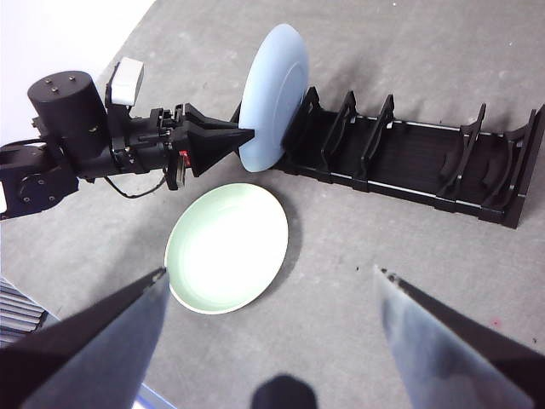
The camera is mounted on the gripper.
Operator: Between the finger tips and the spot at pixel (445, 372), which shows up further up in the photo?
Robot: The finger tips are further up in the photo.
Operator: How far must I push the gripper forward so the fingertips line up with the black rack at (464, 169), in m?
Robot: About 0.311 m, forward only.
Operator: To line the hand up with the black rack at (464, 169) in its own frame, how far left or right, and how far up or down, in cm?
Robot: Go 21.4 cm right and 5.2 cm down.
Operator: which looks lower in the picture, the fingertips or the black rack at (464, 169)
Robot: The fingertips are lower in the picture.
